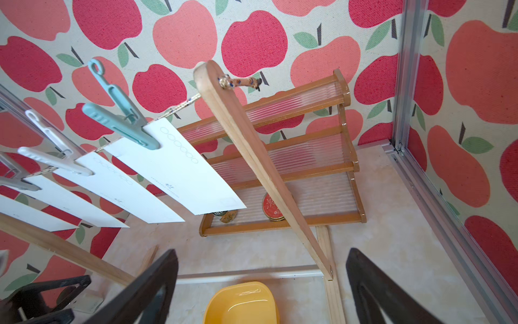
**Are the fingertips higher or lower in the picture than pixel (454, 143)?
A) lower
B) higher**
A) lower

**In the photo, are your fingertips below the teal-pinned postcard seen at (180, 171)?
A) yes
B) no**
A) yes

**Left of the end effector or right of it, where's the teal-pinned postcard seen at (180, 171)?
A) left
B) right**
A) left

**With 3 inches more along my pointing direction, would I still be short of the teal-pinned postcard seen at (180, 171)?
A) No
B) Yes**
B) Yes

